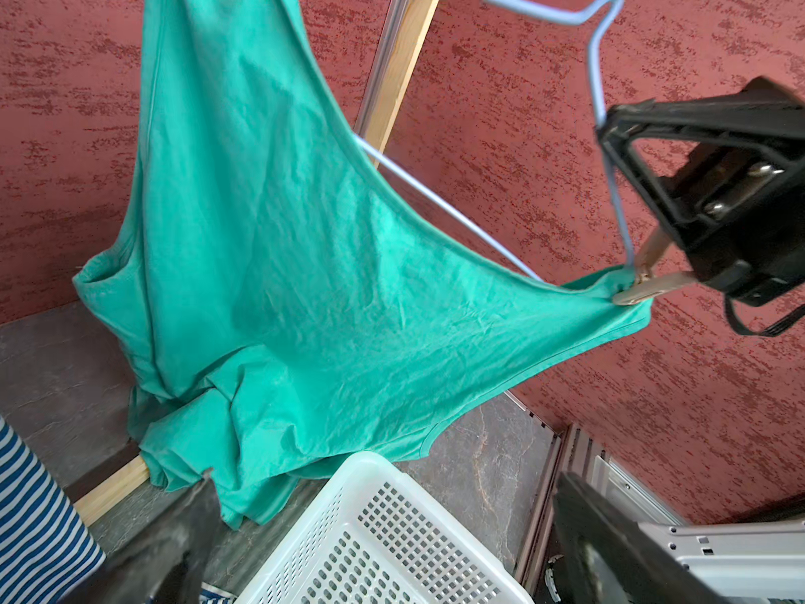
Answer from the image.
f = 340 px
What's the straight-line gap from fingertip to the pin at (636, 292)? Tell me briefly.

I'd put it at 22.1cm.

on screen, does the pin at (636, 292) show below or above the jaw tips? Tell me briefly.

In the 2D image, the pin at (636, 292) is above the jaw tips.

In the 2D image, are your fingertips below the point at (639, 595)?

No.

